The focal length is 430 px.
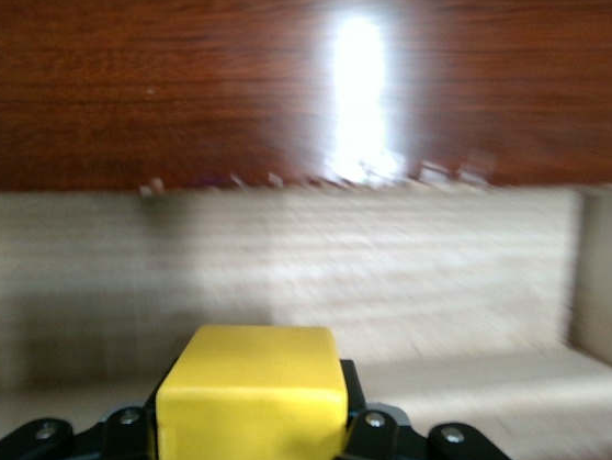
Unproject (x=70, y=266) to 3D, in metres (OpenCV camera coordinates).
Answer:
(-0.107, 0.016, 0.189)

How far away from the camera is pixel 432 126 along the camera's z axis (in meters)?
0.12

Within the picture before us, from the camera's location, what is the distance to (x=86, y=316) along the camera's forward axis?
0.635 feet

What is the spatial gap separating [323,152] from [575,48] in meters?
0.08

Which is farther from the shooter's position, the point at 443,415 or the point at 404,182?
the point at 443,415

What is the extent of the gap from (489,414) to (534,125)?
0.13 meters

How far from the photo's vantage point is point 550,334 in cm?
23.9

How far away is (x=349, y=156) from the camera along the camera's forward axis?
0.372 ft

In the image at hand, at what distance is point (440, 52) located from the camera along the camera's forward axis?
115 mm

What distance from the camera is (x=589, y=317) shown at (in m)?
0.23

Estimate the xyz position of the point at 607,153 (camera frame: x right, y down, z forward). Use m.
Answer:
(0.089, -0.023, 0.126)

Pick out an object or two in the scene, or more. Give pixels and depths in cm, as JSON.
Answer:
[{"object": "yellow block", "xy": [250, 401], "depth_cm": 11.1}, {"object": "drawer floor", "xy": [292, 282], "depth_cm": 20.7}]

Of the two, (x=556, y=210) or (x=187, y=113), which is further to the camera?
(x=556, y=210)

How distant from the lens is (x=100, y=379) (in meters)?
0.20

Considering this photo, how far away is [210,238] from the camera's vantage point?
198 millimetres

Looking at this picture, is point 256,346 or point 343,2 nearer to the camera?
point 343,2

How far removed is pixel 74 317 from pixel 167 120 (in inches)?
5.22

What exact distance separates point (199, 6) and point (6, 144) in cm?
5.8
